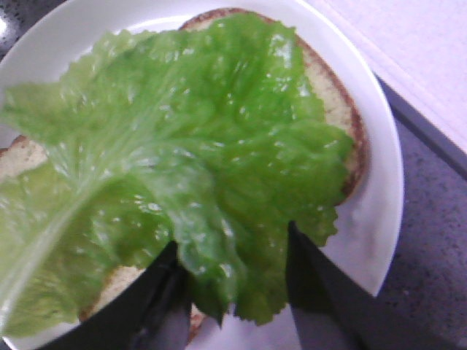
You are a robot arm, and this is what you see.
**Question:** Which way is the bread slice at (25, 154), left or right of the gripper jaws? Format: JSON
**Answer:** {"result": "left"}

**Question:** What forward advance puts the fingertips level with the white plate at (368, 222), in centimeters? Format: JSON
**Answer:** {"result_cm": 3}

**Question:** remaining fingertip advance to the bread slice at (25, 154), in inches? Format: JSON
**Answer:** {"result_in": 2}

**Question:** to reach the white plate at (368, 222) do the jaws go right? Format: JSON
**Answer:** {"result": true}

